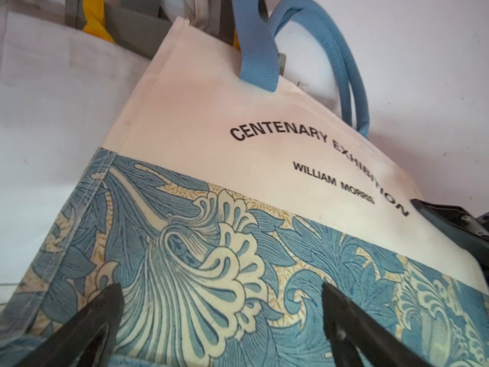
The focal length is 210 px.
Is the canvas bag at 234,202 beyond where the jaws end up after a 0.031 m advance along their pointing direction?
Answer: Yes.
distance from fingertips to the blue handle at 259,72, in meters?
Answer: 0.184
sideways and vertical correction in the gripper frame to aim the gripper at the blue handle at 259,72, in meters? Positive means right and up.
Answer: 0.039, 0.086
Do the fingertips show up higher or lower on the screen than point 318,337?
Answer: Higher.
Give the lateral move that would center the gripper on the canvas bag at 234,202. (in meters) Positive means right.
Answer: 0.011
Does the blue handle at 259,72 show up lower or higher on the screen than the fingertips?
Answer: Higher.
